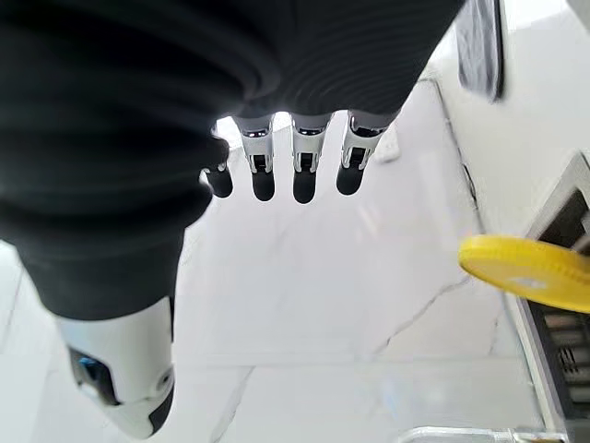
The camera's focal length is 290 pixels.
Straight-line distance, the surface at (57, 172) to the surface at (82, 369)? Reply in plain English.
roughly 4.8 cm
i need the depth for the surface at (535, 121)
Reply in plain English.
Estimated at 36.0 cm.
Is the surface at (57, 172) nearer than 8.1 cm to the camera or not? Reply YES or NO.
YES
